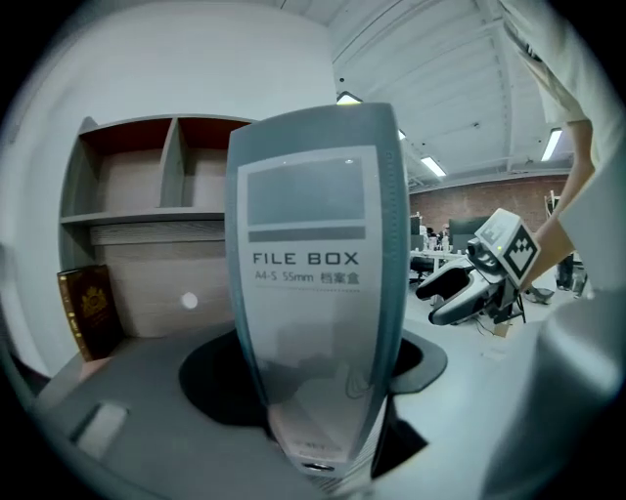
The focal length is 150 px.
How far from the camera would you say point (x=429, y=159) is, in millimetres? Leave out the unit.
2247
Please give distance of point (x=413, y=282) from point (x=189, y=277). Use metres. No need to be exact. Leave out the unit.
3.33
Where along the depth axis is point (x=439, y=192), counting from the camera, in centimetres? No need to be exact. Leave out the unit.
378
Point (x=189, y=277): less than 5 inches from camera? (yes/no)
No
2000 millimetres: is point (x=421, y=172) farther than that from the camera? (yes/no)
Yes
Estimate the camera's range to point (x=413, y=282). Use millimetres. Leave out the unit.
2623
